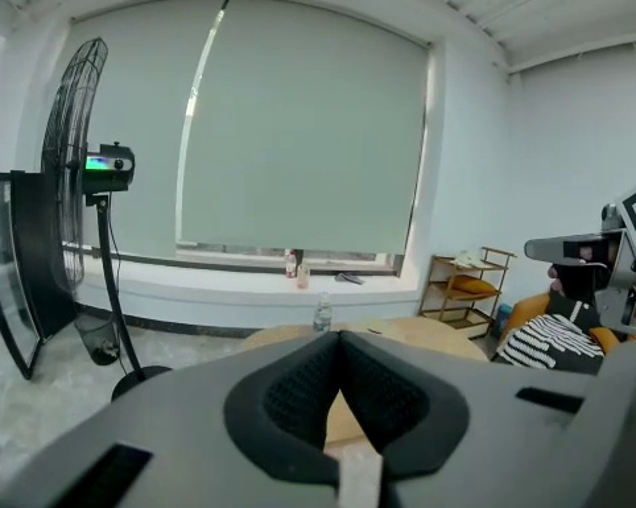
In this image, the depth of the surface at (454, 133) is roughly 1.25m.
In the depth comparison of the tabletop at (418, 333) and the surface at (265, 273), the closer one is the tabletop at (418, 333).
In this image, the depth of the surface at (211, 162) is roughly 1.21m.
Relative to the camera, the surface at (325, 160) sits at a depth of 1.34m.
